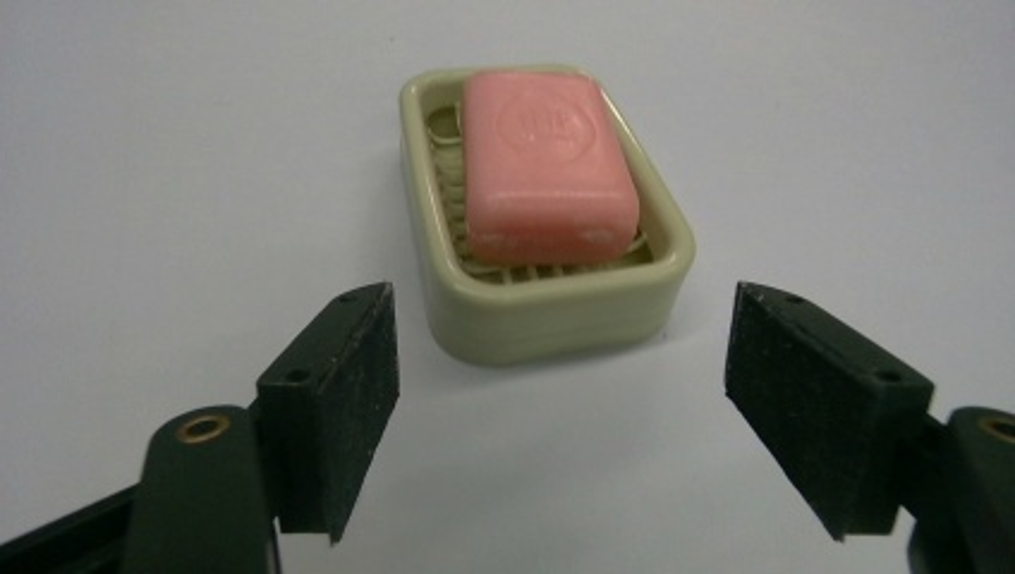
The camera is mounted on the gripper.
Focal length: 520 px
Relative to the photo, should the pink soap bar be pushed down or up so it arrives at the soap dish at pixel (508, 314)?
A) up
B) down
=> B)
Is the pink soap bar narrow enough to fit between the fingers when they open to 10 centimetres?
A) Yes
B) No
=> A)
